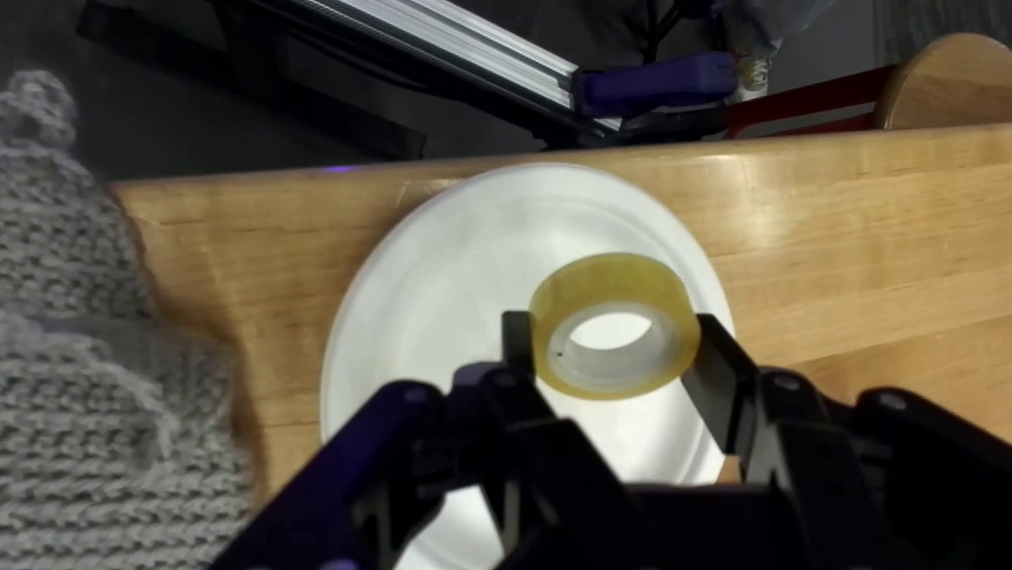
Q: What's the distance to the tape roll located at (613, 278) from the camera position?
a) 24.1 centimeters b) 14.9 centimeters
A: b
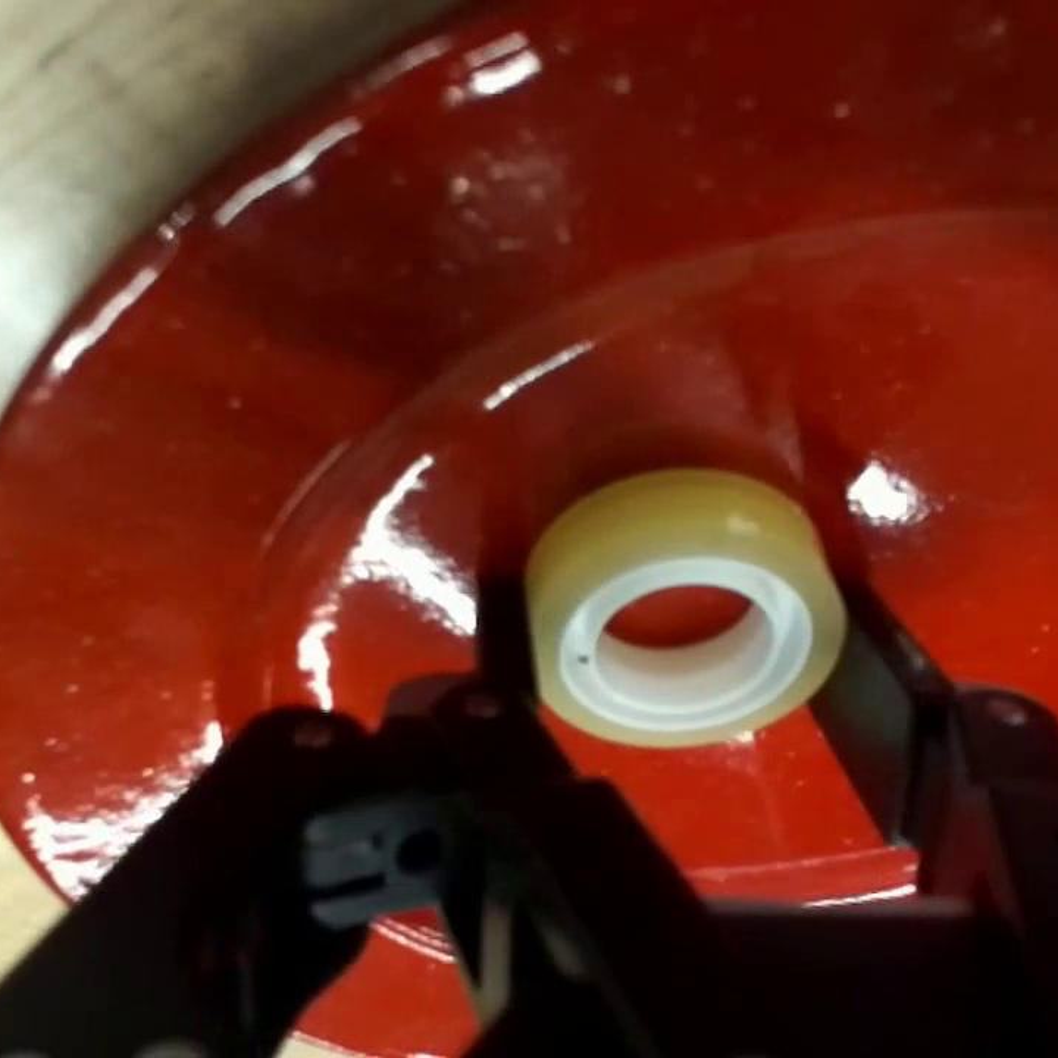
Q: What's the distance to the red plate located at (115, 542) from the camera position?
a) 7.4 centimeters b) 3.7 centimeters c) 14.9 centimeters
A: c
